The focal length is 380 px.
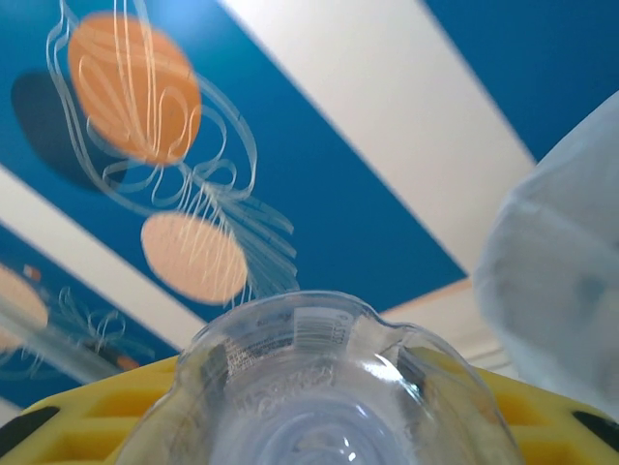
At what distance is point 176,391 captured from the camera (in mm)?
69

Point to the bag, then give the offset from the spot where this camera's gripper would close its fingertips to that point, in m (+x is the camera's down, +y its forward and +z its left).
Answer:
(566, 281), offset (-0.001, 0.157, -0.171)

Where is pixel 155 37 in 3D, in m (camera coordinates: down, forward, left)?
(-0.190, 0.367, 0.149)

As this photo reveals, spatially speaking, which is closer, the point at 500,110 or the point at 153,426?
the point at 153,426

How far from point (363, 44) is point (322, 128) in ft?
0.286

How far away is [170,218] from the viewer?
1.690 feet

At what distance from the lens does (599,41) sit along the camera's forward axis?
0.287 meters

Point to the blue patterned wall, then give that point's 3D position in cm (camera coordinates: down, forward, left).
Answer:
[319, 174], at (-6.3, 41.7, -1.3)

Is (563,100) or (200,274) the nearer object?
(563,100)

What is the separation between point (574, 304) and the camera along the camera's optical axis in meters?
0.252

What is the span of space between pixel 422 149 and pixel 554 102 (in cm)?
11.4

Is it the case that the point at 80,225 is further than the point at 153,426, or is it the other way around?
the point at 80,225

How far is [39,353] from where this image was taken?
31.40 inches

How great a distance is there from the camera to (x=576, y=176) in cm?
25.2

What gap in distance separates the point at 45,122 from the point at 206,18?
268mm

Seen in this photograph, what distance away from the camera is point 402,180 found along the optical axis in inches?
15.61

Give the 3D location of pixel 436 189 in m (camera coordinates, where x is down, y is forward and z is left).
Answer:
(-0.045, 0.393, -0.134)

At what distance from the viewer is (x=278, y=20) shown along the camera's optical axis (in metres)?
0.332

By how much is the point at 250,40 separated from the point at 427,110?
176 millimetres
